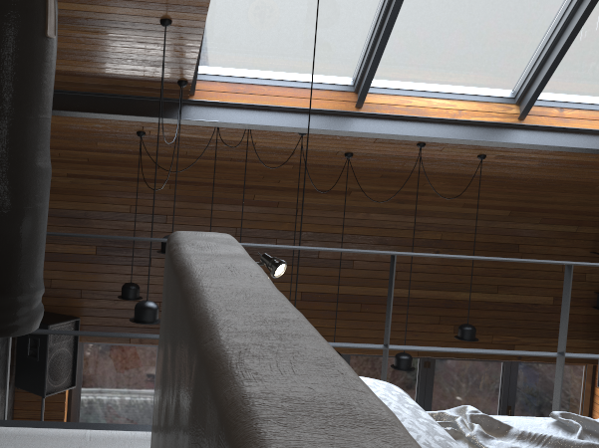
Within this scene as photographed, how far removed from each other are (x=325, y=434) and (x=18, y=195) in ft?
7.16

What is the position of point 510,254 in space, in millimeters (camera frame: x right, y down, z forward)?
(2199, 310, 9534)

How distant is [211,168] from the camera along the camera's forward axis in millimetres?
8100

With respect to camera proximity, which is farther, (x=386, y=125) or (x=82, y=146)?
(x=82, y=146)

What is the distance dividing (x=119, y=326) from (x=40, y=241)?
5.82m

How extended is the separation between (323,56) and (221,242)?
410 centimetres

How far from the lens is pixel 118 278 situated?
8.77 metres

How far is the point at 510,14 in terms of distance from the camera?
6.42m

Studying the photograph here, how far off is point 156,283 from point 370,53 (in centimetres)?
357

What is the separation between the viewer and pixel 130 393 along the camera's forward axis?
9.41 meters

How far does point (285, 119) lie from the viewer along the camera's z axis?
670cm

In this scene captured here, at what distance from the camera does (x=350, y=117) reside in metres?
6.82

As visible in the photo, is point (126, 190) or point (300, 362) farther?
point (126, 190)

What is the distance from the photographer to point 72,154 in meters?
7.72

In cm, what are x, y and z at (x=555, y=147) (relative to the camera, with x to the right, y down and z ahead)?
(199, -60, 710)

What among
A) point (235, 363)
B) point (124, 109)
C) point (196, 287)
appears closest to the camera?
point (235, 363)

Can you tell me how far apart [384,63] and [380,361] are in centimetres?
418

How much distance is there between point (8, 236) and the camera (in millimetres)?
3001

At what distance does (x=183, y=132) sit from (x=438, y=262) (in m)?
3.43

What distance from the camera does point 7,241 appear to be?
9.85 ft

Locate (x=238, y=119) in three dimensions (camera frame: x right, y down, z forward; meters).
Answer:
(-0.46, -0.78, 6.62)

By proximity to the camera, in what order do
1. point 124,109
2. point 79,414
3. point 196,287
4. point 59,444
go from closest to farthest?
1. point 196,287
2. point 59,444
3. point 124,109
4. point 79,414

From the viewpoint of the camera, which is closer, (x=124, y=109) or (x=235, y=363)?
(x=235, y=363)
